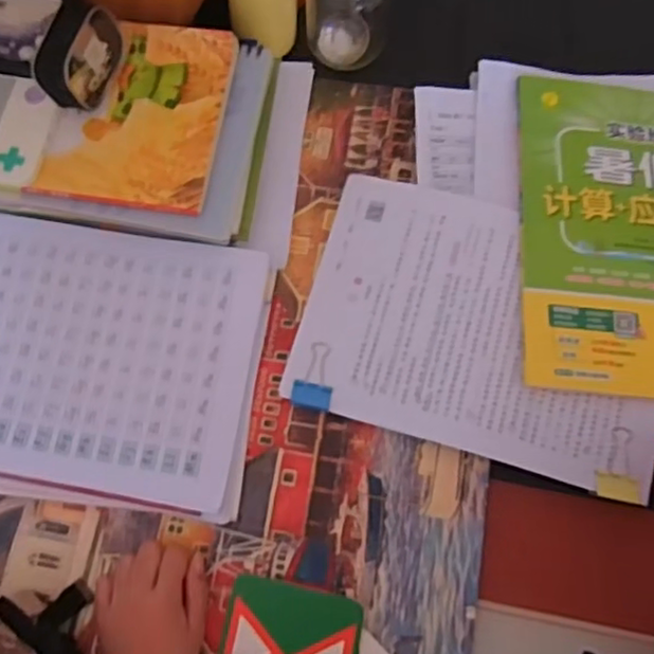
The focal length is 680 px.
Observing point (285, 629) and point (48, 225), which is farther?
point (48, 225)

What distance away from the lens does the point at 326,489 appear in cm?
55.0

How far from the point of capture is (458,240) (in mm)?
584

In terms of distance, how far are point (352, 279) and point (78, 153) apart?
25.2 centimetres

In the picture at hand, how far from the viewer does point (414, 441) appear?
1.838 ft

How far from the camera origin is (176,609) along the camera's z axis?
0.50 m

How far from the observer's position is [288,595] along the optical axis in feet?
1.70

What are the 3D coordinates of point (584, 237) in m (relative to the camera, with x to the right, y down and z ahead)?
(0.213, -0.076, 0.576)

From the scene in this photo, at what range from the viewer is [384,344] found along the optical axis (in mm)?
571

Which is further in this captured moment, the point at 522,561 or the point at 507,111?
the point at 507,111

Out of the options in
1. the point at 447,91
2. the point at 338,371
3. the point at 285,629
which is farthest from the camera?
the point at 447,91

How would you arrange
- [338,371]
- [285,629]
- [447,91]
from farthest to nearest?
[447,91] > [338,371] > [285,629]

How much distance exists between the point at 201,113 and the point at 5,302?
229 millimetres

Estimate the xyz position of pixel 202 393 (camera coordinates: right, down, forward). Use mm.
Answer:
(-101, 52, 552)

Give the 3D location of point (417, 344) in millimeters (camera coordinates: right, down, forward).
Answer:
(73, 12, 567)

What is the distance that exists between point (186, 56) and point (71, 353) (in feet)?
0.88

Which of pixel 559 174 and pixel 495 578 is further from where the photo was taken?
pixel 559 174

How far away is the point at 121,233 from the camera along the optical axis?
57.9 centimetres

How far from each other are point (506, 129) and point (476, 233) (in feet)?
0.35

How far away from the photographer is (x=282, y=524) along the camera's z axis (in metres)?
0.54

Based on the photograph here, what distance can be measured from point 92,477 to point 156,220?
20.9 centimetres

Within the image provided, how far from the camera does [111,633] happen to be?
0.49 meters

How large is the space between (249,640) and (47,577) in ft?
0.53
